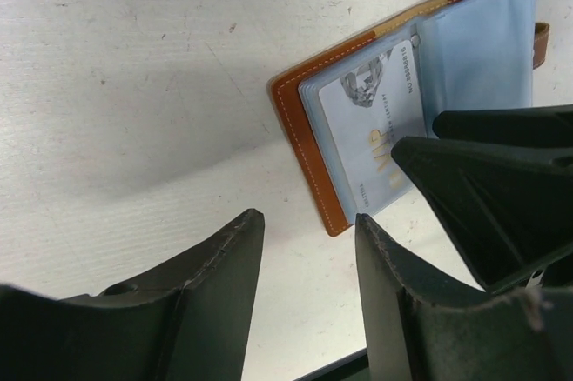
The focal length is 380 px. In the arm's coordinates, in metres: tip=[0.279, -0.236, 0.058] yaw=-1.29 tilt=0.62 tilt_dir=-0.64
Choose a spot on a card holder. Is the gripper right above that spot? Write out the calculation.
Card holder: at (426, 20)
Going straight down, the gripper lands at: (260, 167)
Gap right in the image: about 0.088 m
Gap up in the image: about 0.063 m
Image right, in the arm's axes = (cos(yaw), sin(yaw)) = (cos(-1.29), sin(-1.29)) = (0.277, -0.961)
Image up, in the arm's axes = (-sin(yaw), cos(yaw)) = (0.961, 0.277)
Move = gap right * image right + gap up * image up = 0.088 * (0.277, -0.961) + 0.063 * (0.961, 0.277) = (0.085, -0.067) m
New position = tip + move = (0.279, -0.236) + (0.085, -0.067) = (0.364, -0.303) m
Length of the move = sqrt(0.085^2 + (-0.067)^2) = 0.108 m
Lined up (within 0.02 m)? 0.108 >= 0.02, so no
